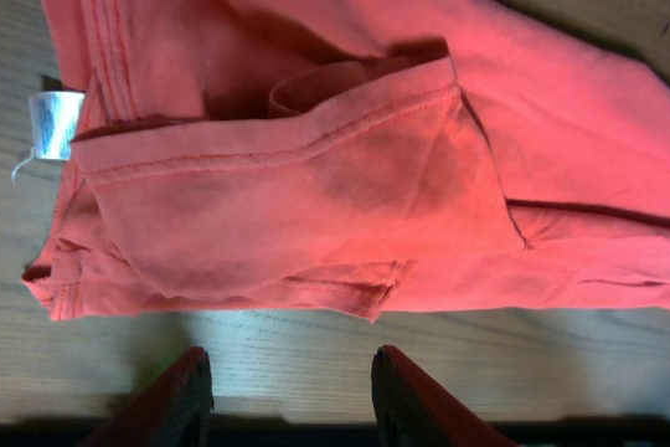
**Question:** If you counted objects on each side of the photo's vertical midline, which side's count, right or left, would include the small white label at [56, 106]?
a: left b: right
**Answer:** a

**Question:** A puck slides from the small white label at [56, 106] horizontally toward the right border of the image. Will it go over the image's central vertical line?
a: no b: yes
**Answer:** b

